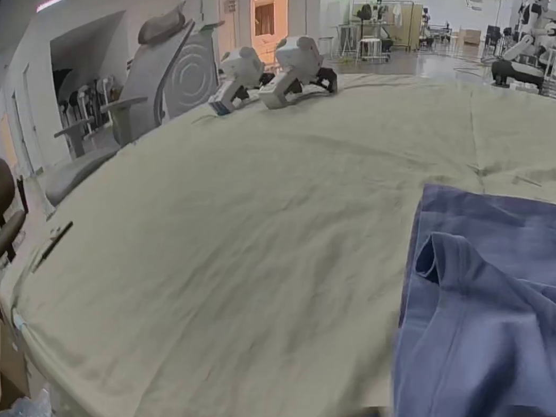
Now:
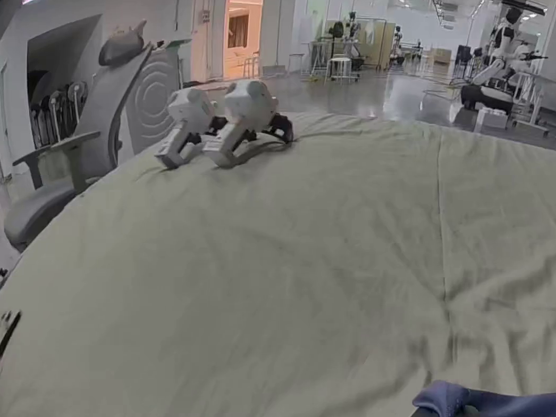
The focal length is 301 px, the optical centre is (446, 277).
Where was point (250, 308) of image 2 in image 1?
[308, 175]
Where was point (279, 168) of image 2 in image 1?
[327, 105]
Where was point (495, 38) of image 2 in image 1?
[523, 15]
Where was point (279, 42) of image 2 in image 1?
[308, 27]
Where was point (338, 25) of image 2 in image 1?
[365, 8]
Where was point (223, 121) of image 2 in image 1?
[271, 75]
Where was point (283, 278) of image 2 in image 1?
[338, 159]
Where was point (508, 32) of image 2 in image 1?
[536, 8]
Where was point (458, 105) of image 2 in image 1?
[490, 81]
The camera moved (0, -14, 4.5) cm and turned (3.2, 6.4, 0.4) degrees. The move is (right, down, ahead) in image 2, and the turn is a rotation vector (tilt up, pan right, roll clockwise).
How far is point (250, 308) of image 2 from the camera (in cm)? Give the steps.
In image 1: (308, 175)
Lens distortion: too large to triangulate
Estimated depth ≈ 27.6 cm
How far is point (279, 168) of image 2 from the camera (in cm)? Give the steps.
In image 1: (327, 105)
Lens distortion: too large to triangulate
Estimated depth ≈ 53.1 cm
